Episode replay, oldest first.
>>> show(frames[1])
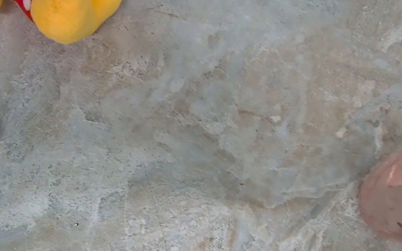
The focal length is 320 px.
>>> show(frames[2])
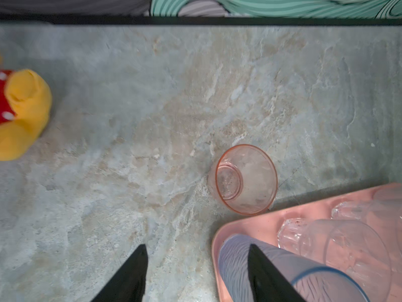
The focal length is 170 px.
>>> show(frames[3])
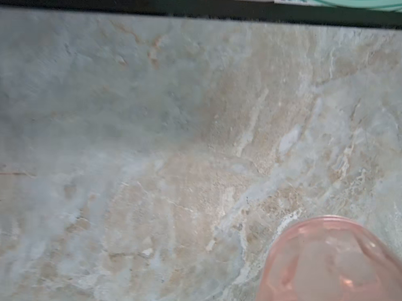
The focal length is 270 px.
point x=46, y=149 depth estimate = 25.2 cm.
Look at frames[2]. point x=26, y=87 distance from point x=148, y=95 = 13.9 cm.
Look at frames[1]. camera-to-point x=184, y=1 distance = 29.3 cm.
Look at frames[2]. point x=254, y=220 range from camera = 25.5 cm.
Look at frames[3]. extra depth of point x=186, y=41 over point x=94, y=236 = 5.7 cm.
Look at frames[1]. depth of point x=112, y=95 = 26.1 cm.
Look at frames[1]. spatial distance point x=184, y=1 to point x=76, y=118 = 12.8 cm.
